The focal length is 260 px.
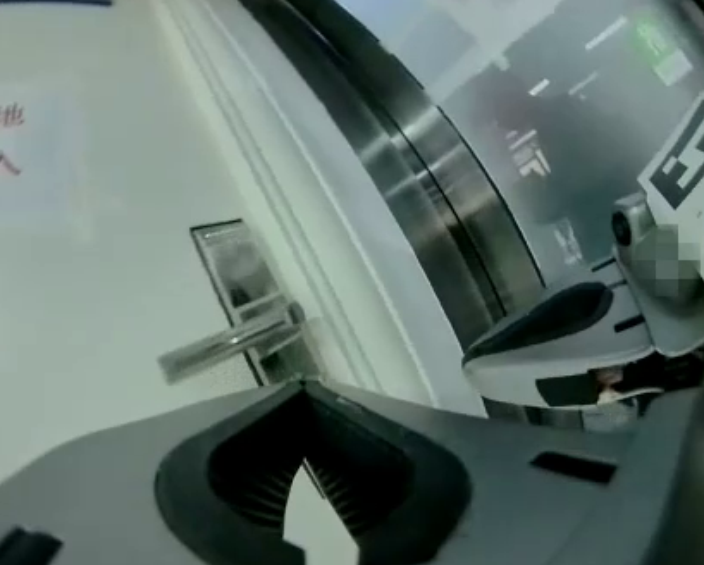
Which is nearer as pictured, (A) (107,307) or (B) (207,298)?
(A) (107,307)

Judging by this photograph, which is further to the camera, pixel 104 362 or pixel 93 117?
pixel 93 117

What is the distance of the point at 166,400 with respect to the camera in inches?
6.84

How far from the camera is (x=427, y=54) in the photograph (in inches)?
19.06

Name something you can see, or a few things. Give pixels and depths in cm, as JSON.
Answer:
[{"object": "lock plate", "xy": [231, 274], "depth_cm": 25.5}]

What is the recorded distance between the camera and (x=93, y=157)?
17.3cm

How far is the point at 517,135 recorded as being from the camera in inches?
18.36

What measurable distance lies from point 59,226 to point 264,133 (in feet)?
0.937

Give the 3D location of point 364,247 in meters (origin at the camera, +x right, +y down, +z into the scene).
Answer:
(0.017, -0.048, 0.354)

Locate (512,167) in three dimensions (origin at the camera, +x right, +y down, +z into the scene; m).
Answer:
(0.343, -0.228, 0.491)

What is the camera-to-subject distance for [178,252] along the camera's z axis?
0.222 metres

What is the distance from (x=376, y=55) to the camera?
533 mm

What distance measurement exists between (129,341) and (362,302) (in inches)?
10.04

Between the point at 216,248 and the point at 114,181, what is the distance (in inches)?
5.38

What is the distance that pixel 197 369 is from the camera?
0.152 m

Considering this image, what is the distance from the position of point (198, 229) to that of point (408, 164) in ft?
1.545

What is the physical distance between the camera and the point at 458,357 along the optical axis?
0.498 metres

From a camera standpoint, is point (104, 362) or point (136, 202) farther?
point (136, 202)
